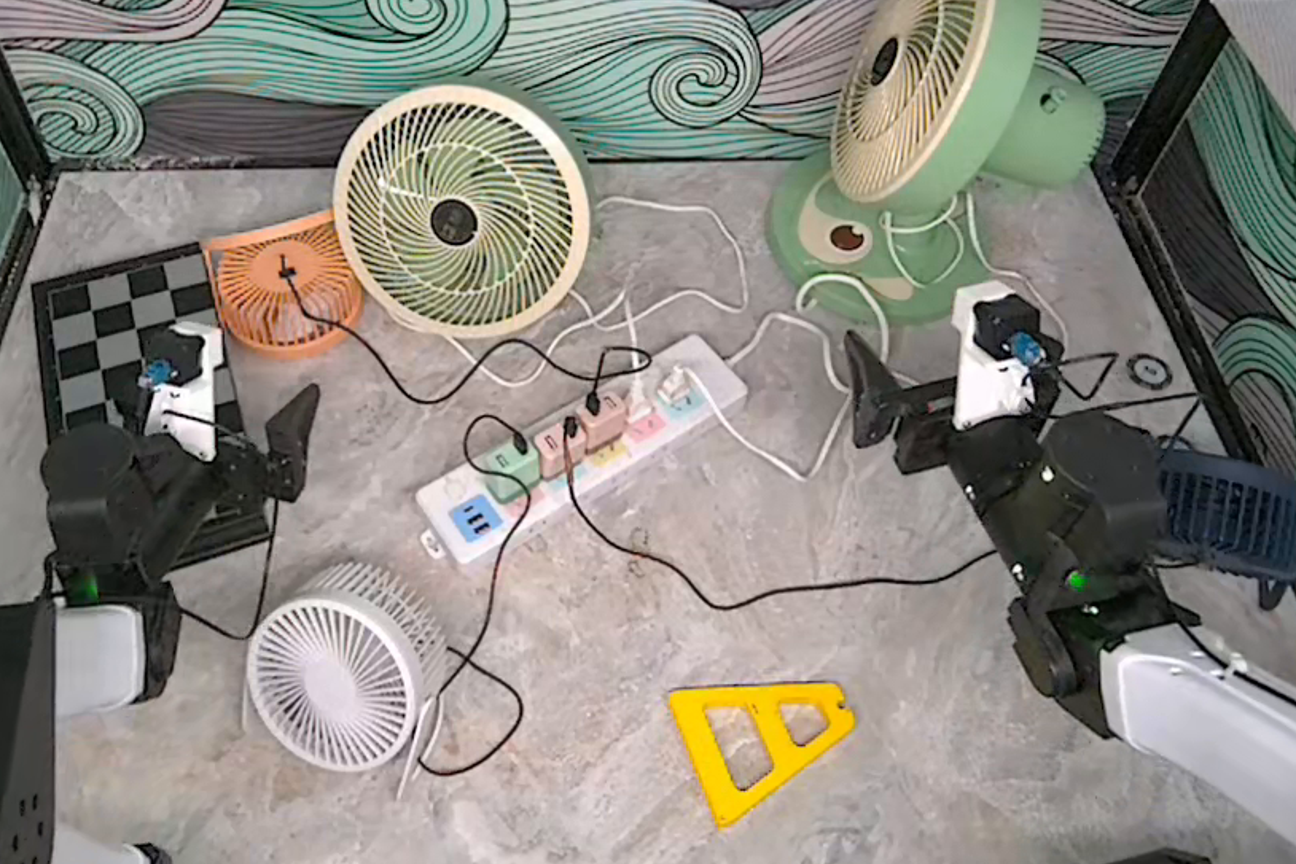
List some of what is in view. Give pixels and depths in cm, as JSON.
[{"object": "cream green round fan", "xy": [464, 212], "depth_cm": 100.3}, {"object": "yellow triangle ruler", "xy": [787, 759], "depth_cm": 83.5}, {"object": "green pedestal desk fan", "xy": [943, 85], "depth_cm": 88.5}, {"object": "white round desk fan", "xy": [339, 678], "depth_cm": 78.7}]
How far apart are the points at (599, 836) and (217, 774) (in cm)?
27.9
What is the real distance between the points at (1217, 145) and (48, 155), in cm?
120.2
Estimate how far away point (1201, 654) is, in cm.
59.6
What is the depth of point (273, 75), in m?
1.22
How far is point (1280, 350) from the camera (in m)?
1.05
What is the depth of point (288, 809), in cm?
82.4
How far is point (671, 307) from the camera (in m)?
1.09
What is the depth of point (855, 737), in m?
0.85
